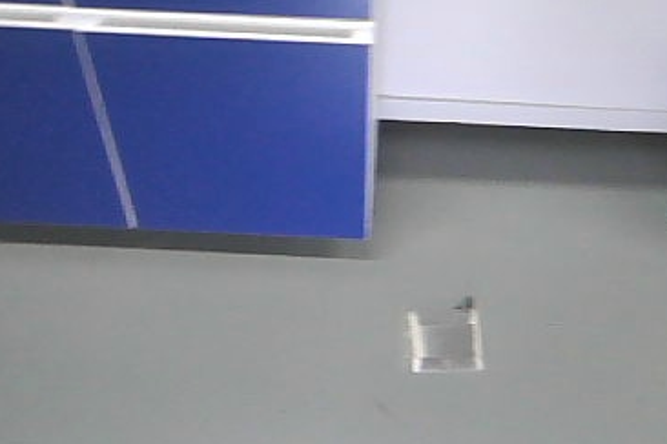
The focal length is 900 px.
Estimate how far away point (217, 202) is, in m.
1.449
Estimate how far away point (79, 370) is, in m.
1.468
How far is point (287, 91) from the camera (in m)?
1.257
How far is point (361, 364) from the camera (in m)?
1.469
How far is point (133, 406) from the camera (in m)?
1.426
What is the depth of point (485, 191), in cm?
169.5
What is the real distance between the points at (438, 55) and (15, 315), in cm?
87.7
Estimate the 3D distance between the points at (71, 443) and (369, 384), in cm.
47.0
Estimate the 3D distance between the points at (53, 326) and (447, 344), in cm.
66.4
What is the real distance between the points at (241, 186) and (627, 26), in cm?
72.6
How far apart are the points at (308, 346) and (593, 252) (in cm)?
53.0
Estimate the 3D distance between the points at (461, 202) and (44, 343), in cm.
77.4
